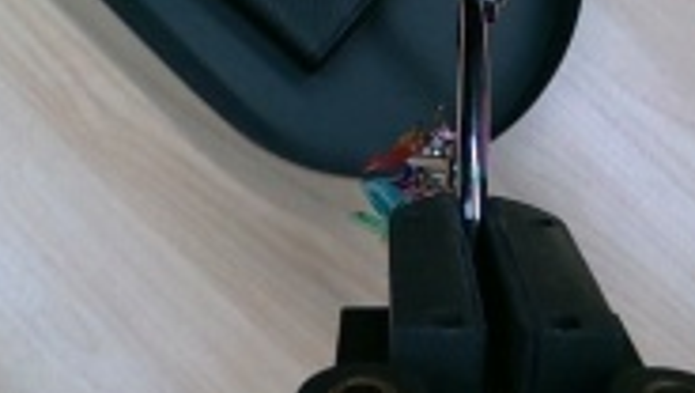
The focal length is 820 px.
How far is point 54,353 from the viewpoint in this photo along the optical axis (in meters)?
0.308

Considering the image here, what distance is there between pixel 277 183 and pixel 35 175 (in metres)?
0.088

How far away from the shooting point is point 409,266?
9.4cm

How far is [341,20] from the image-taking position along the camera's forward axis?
0.993 feet

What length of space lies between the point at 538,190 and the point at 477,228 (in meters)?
0.212

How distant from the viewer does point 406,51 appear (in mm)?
314

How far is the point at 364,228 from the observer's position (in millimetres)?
317

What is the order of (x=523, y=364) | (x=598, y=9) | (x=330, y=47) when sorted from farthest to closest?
(x=598, y=9)
(x=330, y=47)
(x=523, y=364)

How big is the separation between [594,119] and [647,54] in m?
0.034

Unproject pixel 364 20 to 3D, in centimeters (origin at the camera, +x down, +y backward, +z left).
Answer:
(-6.5, -31.1, -0.7)

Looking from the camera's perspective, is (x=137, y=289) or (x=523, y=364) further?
(x=137, y=289)

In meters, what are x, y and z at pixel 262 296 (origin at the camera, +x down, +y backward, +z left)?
(0.039, -0.314, 0.032)

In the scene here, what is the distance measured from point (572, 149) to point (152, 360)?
0.182 meters

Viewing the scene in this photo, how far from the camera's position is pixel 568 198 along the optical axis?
32.3 centimetres

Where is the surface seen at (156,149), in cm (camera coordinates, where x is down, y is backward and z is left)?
(-1.7, -31.1, 7.0)

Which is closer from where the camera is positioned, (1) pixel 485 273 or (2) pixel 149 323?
(1) pixel 485 273

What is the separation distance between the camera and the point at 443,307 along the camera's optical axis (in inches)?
3.31

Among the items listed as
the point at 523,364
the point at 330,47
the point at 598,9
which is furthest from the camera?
the point at 598,9

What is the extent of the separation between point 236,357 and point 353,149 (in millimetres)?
91

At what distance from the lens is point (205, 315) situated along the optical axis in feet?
1.024

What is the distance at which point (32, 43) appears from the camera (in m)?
0.307

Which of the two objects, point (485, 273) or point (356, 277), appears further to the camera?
point (356, 277)

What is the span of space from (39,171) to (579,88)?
0.208 m
